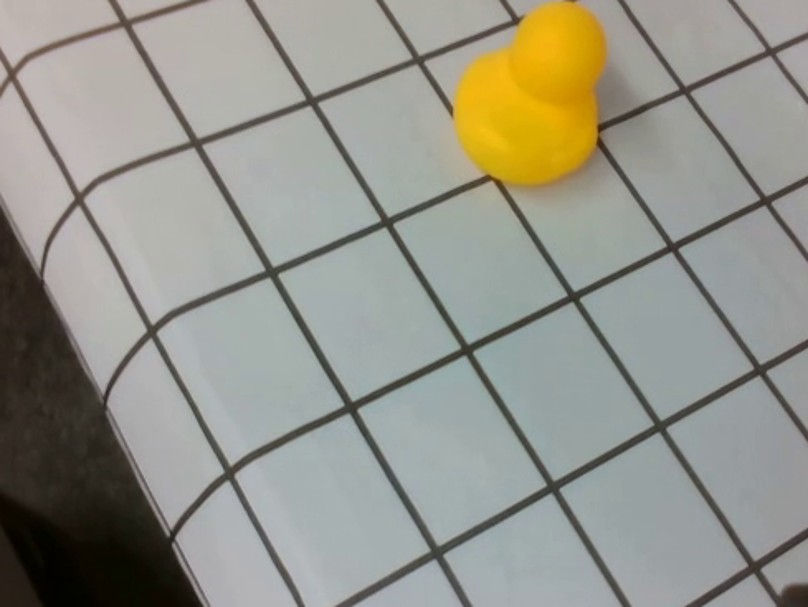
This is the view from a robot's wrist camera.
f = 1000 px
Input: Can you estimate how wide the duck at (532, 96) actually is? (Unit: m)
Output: Close to 0.045 m.
